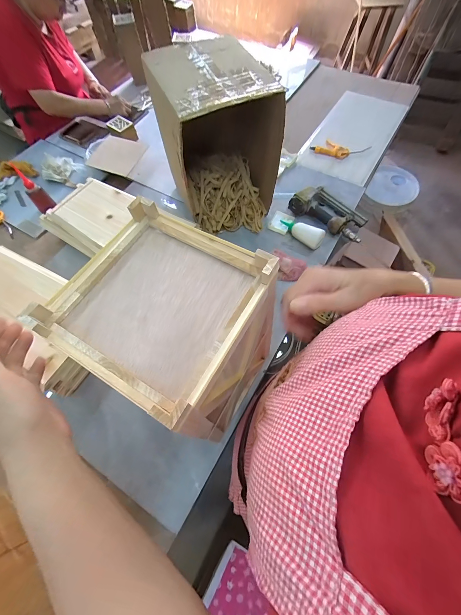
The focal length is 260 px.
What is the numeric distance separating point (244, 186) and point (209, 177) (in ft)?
0.394

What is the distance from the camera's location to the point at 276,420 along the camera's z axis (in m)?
0.222

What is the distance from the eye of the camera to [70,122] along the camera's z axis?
1100 mm

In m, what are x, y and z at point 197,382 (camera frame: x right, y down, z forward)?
(-0.034, 0.076, 0.259)

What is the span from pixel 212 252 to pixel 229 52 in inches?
24.95

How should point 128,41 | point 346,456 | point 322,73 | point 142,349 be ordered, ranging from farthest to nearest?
1. point 322,73
2. point 128,41
3. point 142,349
4. point 346,456

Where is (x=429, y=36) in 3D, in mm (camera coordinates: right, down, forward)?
(1011, -1377, 1299)

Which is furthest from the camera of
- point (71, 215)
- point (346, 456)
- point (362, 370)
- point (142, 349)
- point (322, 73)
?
point (322, 73)

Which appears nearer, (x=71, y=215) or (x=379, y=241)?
(x=71, y=215)

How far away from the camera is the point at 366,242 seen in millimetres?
1029

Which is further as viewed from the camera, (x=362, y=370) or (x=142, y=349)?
(x=142, y=349)

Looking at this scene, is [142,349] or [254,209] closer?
[142,349]

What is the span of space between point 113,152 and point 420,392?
1154 millimetres

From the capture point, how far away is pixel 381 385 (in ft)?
0.566

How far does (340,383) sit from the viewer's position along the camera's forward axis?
7.74 inches

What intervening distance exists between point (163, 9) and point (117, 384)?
1614mm

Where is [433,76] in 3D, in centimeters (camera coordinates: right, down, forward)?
(135.4, -153.8, 170.1)

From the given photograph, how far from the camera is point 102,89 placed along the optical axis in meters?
1.141

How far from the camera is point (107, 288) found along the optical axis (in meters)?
0.319

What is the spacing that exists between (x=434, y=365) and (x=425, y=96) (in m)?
2.540

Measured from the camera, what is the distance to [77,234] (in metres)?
0.773

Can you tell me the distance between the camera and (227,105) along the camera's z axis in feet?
1.781

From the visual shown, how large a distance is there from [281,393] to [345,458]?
9.7 centimetres
